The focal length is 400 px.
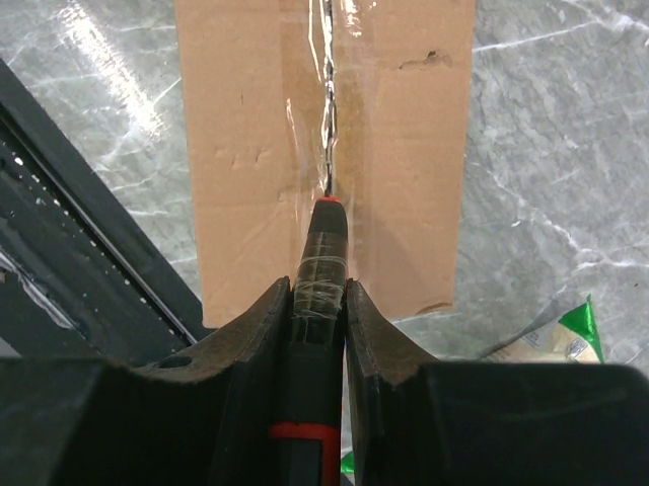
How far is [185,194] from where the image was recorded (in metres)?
0.326

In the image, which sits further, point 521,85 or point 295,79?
point 521,85

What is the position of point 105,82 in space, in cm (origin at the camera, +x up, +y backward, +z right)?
(11.9, -29.7, -17.0)

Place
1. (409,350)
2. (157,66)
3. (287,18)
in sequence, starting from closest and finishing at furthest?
(409,350)
(287,18)
(157,66)

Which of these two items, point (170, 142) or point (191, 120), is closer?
point (191, 120)

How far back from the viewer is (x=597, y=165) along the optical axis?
36.4 centimetres

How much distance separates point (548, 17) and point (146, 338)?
436mm

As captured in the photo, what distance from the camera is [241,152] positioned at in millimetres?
222

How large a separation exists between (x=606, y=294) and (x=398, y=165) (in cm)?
31.2

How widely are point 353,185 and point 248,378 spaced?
6.79 inches

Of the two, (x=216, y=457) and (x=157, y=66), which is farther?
(x=157, y=66)

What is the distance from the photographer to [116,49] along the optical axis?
0.957 ft

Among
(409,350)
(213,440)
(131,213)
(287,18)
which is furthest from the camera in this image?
(131,213)

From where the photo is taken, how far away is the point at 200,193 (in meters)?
0.225

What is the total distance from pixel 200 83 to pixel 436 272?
17.7 centimetres

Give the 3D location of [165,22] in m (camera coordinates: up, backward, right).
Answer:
(0.161, -0.291, -0.123)

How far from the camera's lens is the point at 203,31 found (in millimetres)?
205

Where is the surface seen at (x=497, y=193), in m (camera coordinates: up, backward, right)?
(0.042, -0.359, 0.149)

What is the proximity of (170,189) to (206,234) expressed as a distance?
0.117 metres

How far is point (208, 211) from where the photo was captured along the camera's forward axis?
0.227 metres

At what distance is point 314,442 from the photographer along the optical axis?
3.95 inches

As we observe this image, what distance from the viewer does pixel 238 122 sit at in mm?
218

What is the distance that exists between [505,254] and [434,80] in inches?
8.37
